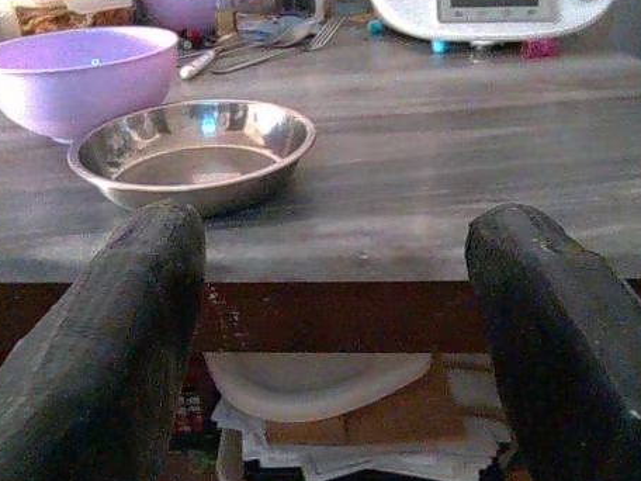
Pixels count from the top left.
- What depth would a depth sensor at the camera report for the steel dish at pixel (193, 155)?
- roughly 13.9in
- How far is the surface at (242, 445) from me, looking through this camera?
- roughly 31.1in
- Please determine how far apart the steel dish at pixel (193, 155) and the surface at (134, 120) are.
- roughly 1.7in
- Camera-to-surface at (134, 120) range?
- roughly 13.9in
- Who is nearer to the camera, the surface at (509, 106) or the surface at (475, 155)?
- the surface at (475, 155)
- Give an estimate of the distance between the surface at (465, 125) and the surface at (416, 154).
- roughly 2.6in
